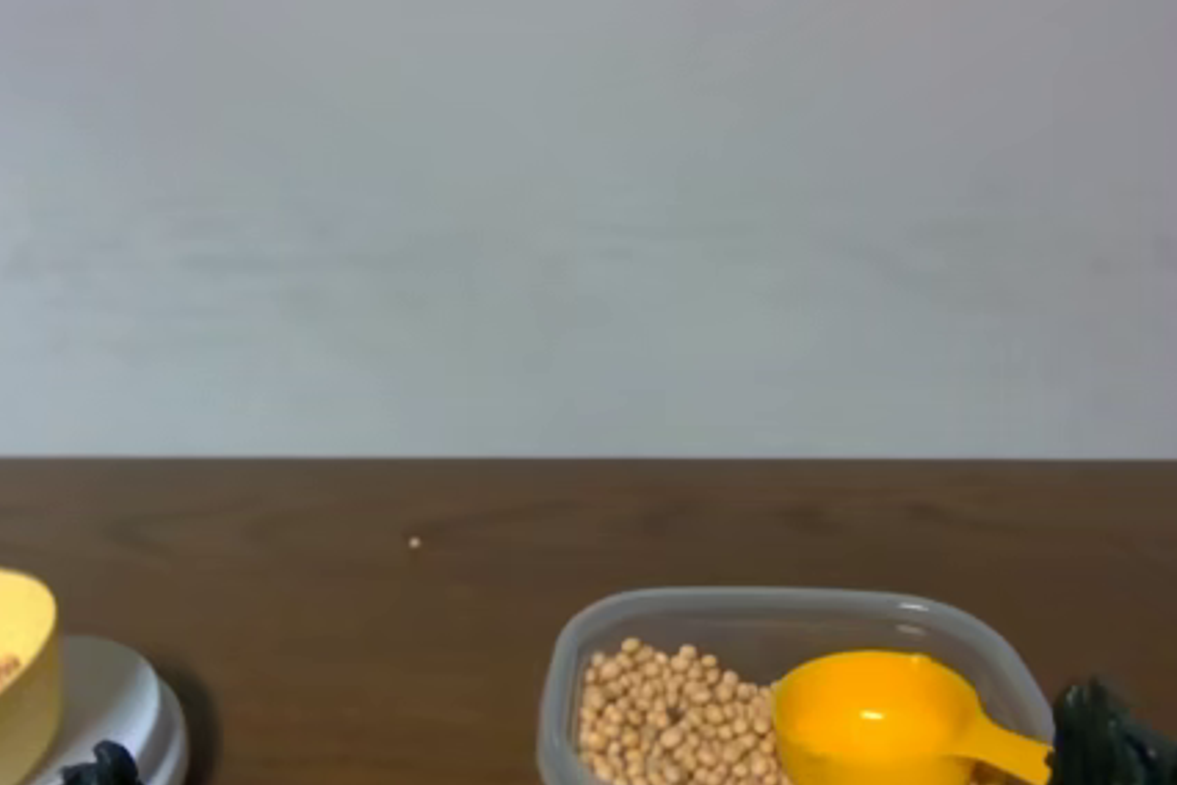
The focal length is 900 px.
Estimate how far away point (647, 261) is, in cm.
56.6
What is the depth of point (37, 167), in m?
0.570
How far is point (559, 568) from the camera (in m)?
0.499
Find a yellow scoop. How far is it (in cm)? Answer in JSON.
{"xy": [888, 733], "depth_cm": 29.5}
